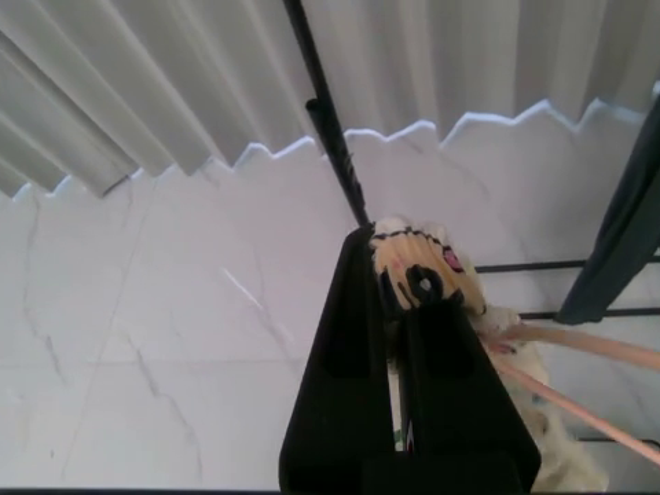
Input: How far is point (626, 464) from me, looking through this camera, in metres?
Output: 0.767 metres
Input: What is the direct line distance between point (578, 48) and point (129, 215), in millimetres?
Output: 1603 millimetres
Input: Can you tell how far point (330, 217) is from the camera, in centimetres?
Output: 148.6 centimetres
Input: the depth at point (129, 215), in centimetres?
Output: 172.8 centimetres
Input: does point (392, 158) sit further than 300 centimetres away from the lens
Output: No
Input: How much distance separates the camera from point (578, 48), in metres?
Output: 1.221 metres
